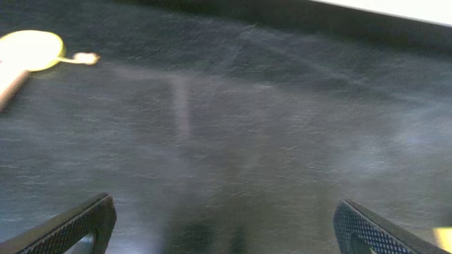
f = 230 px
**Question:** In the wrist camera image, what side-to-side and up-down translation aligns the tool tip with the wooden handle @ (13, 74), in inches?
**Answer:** Left: 8.4 inches, up: 0.6 inches

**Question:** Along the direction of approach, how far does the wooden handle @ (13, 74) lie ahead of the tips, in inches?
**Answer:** 5.9 inches

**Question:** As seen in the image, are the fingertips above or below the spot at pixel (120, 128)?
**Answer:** Below

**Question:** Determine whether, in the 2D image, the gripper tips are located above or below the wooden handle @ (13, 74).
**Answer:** Below

